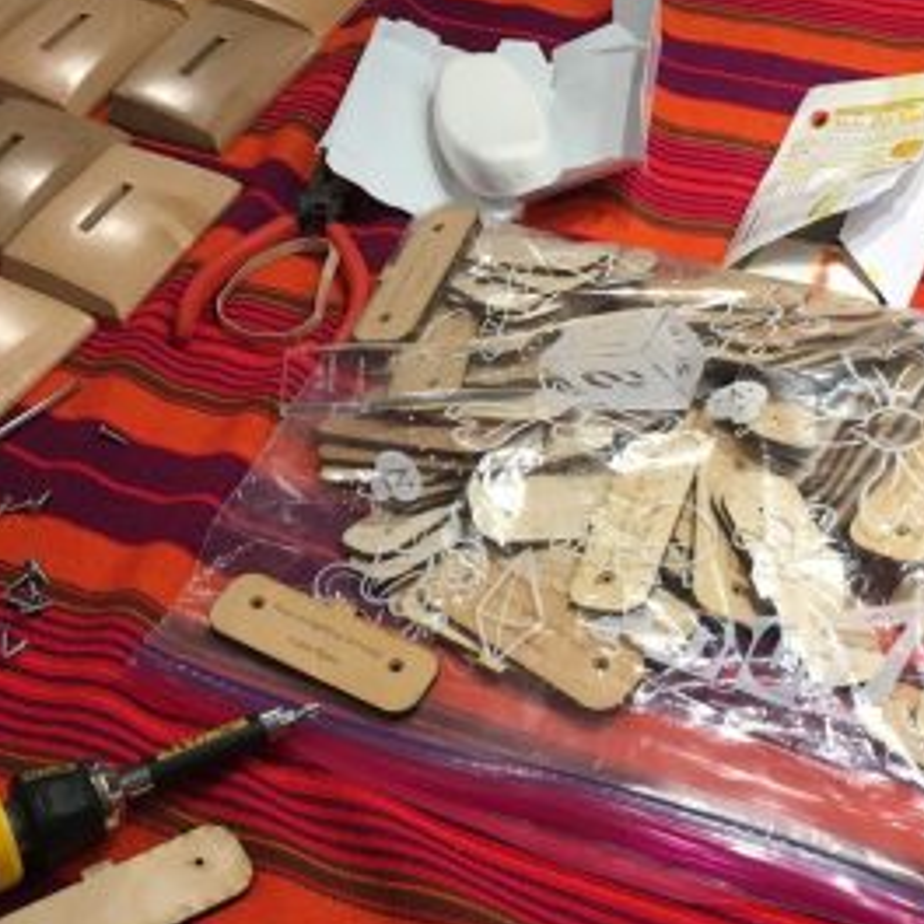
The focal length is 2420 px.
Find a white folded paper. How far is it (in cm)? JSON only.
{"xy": [519, 159], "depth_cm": 93.4}
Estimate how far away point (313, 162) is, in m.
0.972
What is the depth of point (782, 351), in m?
0.830
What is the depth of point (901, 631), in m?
0.753
